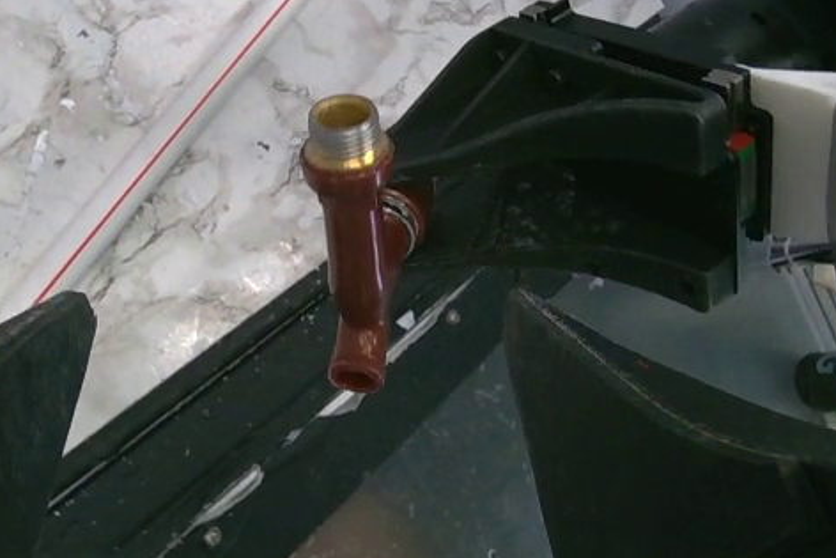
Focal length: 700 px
How far apart sideways are the gripper tips and the white pipe seen at (92,231), and in what direction? Answer in cm.
=> 12.7 cm left
What is the current distance between the fingertips and the brown faucet? Answer in cm.
=> around 6.8 cm
Along the direction of approach, how far does the white pipe seen at (92,231) lie ahead of the tips? Answer in cm.
=> around 16.6 cm
